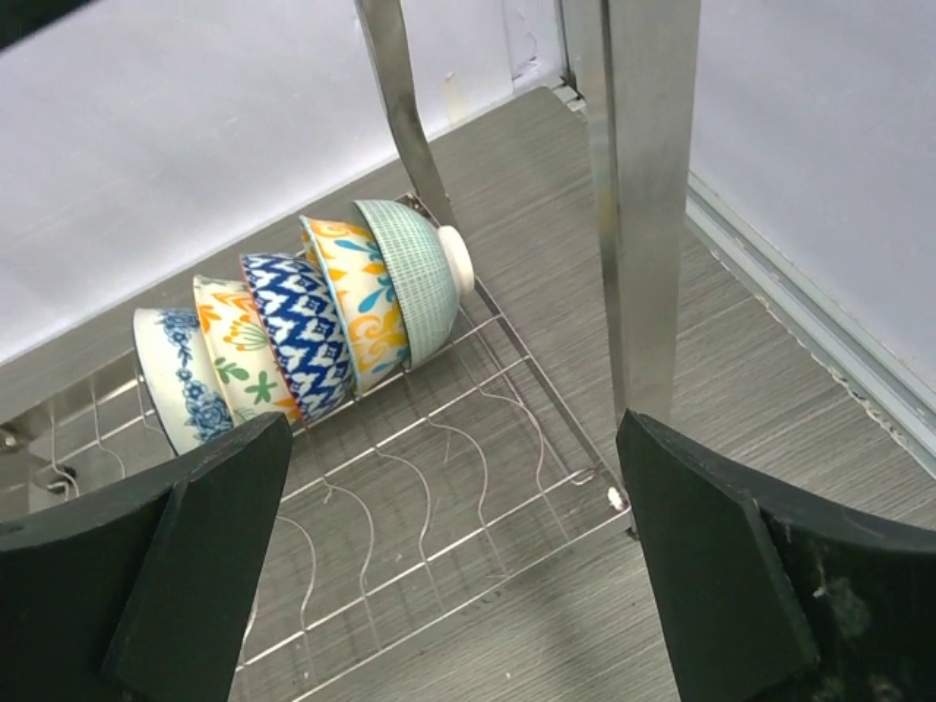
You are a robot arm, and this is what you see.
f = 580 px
Question: What is the current distance between the fingertips and the cream floral bowl at x=255, y=388?
Answer: 8.1 inches

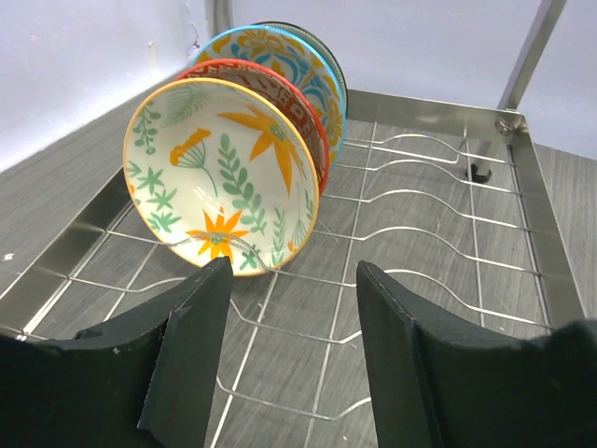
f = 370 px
Question: What is the current distance between the fingertips and the cream floral bowl at x=220, y=173?
Answer: 4.6 inches

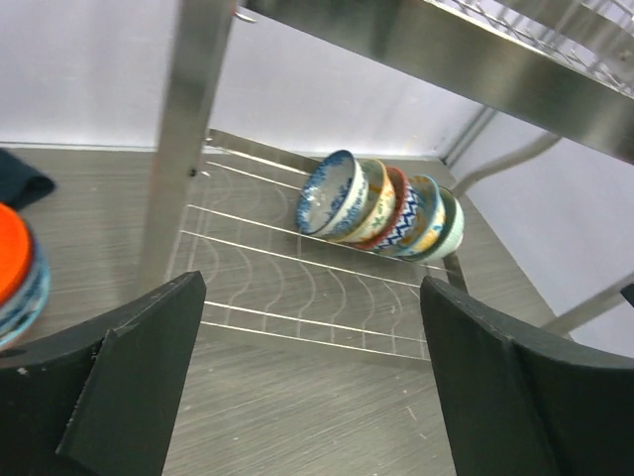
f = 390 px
Question: What is the current distance between the fingertips and the blue floral bowl at x=333, y=197?
Answer: 15.2 inches

